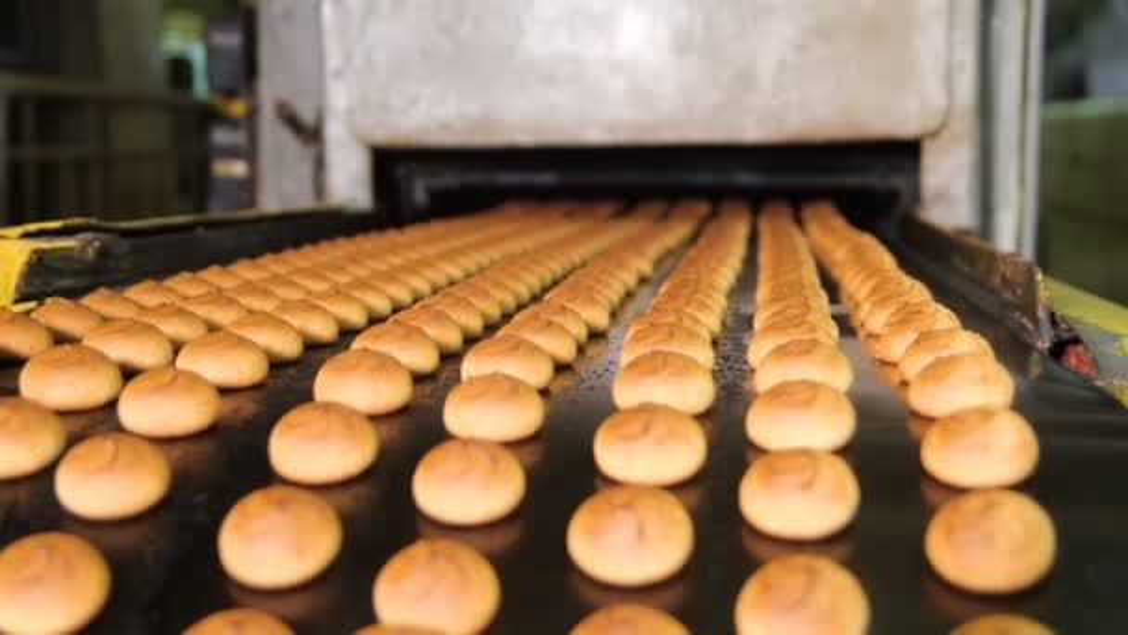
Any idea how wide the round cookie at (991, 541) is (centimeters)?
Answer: 5.5 centimetres
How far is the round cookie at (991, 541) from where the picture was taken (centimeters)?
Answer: 60.1 centimetres
